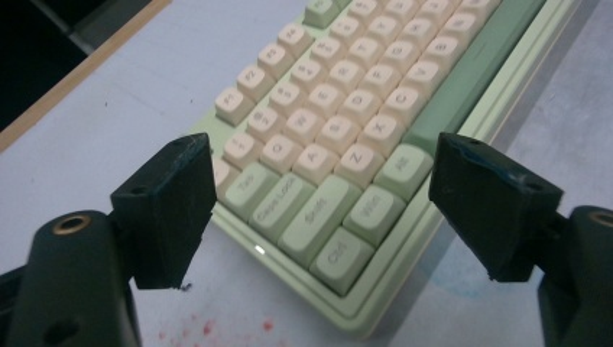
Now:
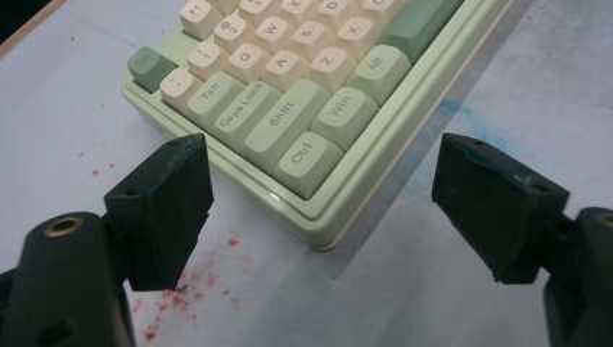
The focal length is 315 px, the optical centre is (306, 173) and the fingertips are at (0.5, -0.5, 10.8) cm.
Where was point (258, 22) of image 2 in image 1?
[288, 113]
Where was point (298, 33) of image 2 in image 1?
[327, 127]
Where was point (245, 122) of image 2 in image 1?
[281, 216]
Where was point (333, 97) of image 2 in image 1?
[363, 195]
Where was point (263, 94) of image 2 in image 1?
[297, 189]
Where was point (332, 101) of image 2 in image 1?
[363, 200]
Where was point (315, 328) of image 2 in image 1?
out of view
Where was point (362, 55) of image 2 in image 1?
[388, 152]
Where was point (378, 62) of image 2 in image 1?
[404, 163]
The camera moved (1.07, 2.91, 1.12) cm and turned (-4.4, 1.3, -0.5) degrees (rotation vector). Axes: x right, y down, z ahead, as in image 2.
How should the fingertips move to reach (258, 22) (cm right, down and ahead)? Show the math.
Same point in image 1: (288, 113)
Lens distortion: small
With the camera's turn undone = (288, 113) rotated by (4.4, -1.3, 0.5) degrees = (281, 87)
Shift in y = 87 - 22 = 65 px
Pixels from centre = 87 - 173 = -86 px
Depth = (focal length × move down - pixels from centre × move ahead) / shift = (315 × 2.91 - (-86) × 1.12) / 65 = (916.65 - (-96.32)) / 65 = 1012.97 / 65 = 15.6 cm
Right of the camera = (x - centre x) × depth / focal length = (258 - 306) × 15.6 / 315 = -2.4 cm
Down from the camera = (y - centre y) × depth / focal length = (22 - 173) × 15.6 / 315 = -7.5 cm
From the fingertips = (right, down, depth) - fingertips = (-2.4, -7.5, 15.6) - (0.5, -0.5, 10.8) = (-2.9, -7.0, 4.8) cm
Is that point where the fingertips would close? no
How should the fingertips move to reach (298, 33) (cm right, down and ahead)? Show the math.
Same point in image 1: (327, 127)
Lens distortion: small
With the camera's turn undone = (327, 127) rotated by (4.4, -1.3, 0.5) degrees = (321, 102)
Shift in y = 102 - 33 = 69 px
Pixels from centre = 102 - 173 = -71 px
Depth = (focal length × move down - pixels from centre × move ahead) / shift = (315 × 2.91 - (-71) × 1.12) / 69 = (916.65 - (-79.52)) / 69 = 996.17 / 69 = 14.4 cm
Right of the camera = (x - centre x) × depth / focal length = (298 - 306) × 14.4 / 315 = -0.4 cm
Down from the camera = (y - centre y) × depth / focal length = (33 - 173) × 14.4 / 315 = -6.4 cm
From the fingertips = (right, down, depth) - fingertips = (-0.4, -6.4, 14.4) - (0.5, -0.5, 10.8) = (-0.9, -5.9, 3.6) cm
Is that point where the fingertips would close? no
